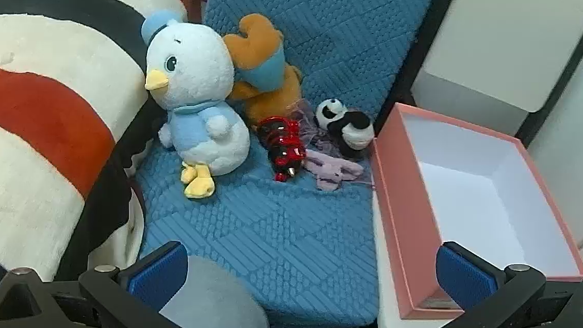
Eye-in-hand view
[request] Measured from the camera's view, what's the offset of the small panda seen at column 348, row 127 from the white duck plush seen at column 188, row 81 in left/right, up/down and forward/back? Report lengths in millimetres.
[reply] 230 mm to the right; 52 mm down; 173 mm forward
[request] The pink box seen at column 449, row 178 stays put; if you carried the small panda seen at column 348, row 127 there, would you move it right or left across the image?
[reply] right
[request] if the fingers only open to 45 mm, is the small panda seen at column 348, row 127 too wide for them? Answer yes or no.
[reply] yes
